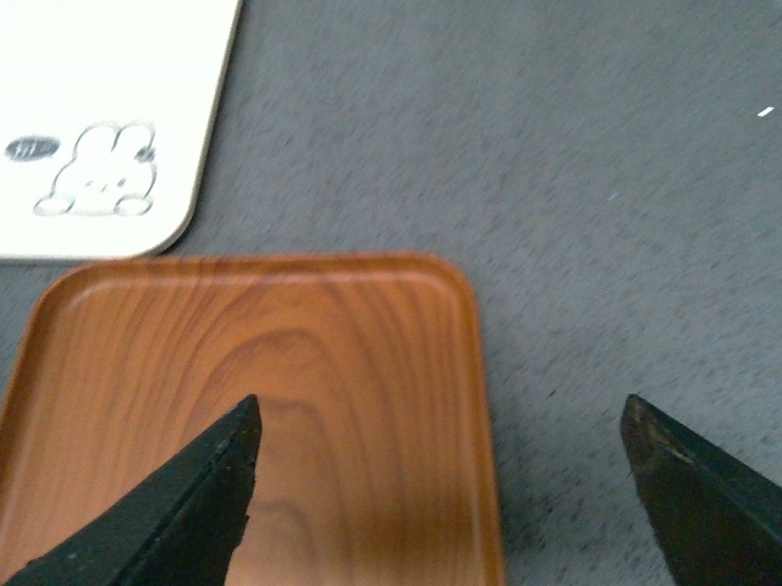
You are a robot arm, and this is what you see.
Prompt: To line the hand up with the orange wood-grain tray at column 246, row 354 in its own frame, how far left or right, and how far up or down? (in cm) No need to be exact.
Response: Left: 8 centimetres, then down: 7 centimetres.

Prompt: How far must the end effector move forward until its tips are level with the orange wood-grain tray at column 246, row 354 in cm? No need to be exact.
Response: 11 centimetres.

